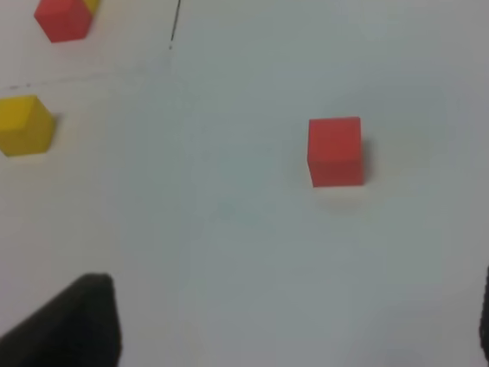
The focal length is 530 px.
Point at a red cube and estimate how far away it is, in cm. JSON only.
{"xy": [336, 151], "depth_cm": 39.4}
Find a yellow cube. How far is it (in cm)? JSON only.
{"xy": [25, 125], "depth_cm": 47.2}
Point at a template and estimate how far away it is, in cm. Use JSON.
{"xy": [65, 5], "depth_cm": 57.1}
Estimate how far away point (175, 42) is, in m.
0.567
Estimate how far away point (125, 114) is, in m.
0.510
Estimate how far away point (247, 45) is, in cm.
54.6
